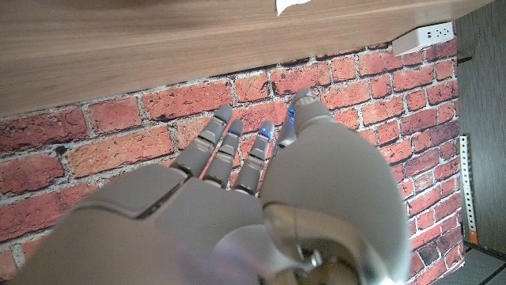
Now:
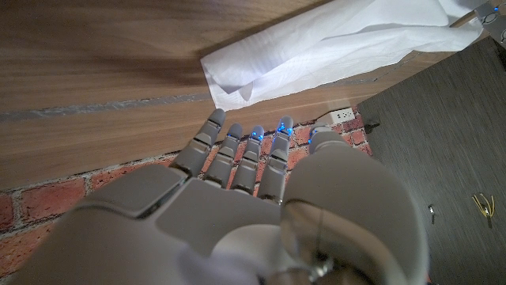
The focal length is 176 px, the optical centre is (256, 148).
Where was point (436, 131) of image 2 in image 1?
out of view
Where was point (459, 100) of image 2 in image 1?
out of view
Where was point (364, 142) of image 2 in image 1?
[451, 77]
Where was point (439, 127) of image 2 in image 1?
out of view
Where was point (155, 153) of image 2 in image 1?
[199, 76]
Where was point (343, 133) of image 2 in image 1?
[424, 63]
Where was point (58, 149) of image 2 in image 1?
[104, 53]
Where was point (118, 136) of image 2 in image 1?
[161, 41]
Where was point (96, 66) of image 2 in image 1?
out of view
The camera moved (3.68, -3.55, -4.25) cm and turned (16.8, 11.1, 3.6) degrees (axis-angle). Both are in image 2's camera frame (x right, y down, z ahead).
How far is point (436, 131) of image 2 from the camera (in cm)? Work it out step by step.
Match in image 1: out of view, so can't triangulate
Estimated depth ≈ 140.4 cm
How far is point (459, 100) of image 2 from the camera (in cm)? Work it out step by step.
Match in image 1: out of view, so can't triangulate
Estimated depth ≈ 127.0 cm
